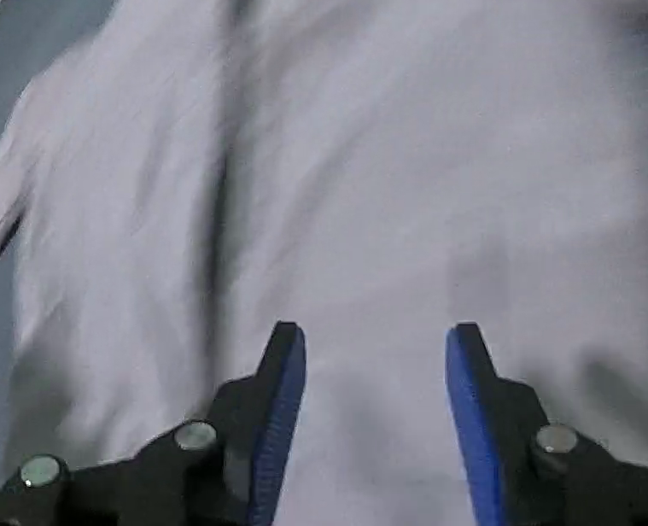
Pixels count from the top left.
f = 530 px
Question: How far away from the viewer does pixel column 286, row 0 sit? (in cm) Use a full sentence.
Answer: Relative to the camera, pixel column 286, row 0 sits at a depth of 30.0 centimeters.

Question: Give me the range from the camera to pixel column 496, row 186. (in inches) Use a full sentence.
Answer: The estimated depth of pixel column 496, row 186 from the camera is 8.6 inches.

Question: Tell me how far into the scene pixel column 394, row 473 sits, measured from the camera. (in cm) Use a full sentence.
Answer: From where the picture was taken, pixel column 394, row 473 is about 20.3 centimeters away.

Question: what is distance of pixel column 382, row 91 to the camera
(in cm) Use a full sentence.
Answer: Pixel column 382, row 91 sits 25.1 centimeters from the camera.

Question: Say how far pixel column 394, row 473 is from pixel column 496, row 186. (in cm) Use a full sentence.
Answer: distance from pixel column 394, row 473 to pixel column 496, row 186 is roughly 13.0 centimeters

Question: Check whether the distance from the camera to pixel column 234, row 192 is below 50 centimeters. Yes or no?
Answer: Yes.

